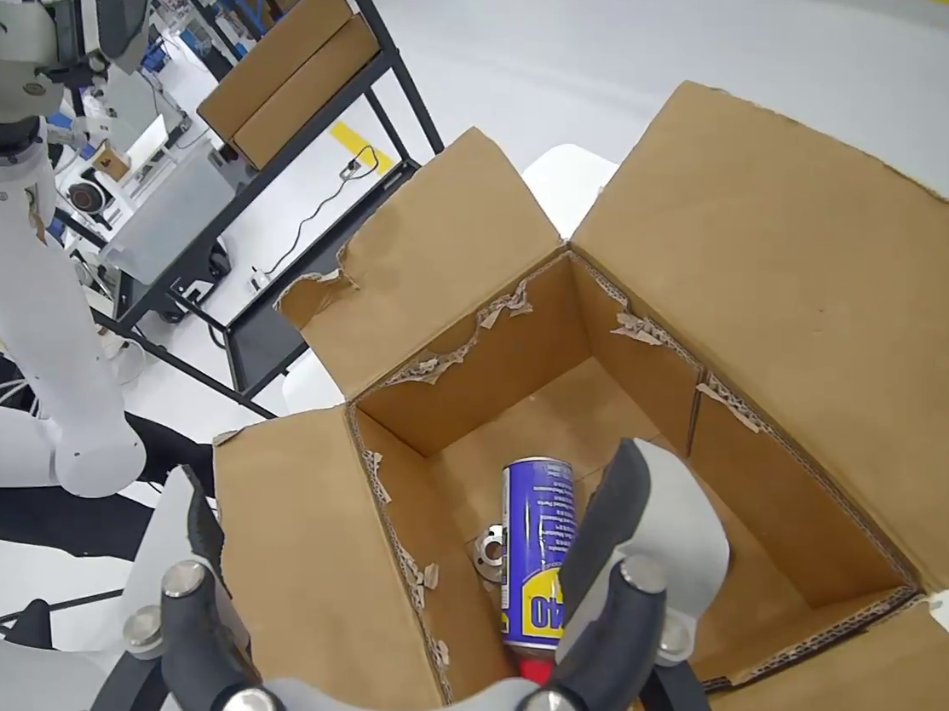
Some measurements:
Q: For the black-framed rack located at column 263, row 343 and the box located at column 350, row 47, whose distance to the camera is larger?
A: That's the black-framed rack.
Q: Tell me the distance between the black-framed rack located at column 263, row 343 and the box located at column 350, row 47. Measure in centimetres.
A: Close to 68.4 centimetres.
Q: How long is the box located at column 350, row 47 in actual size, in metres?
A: Somewhere around 0.294 metres.
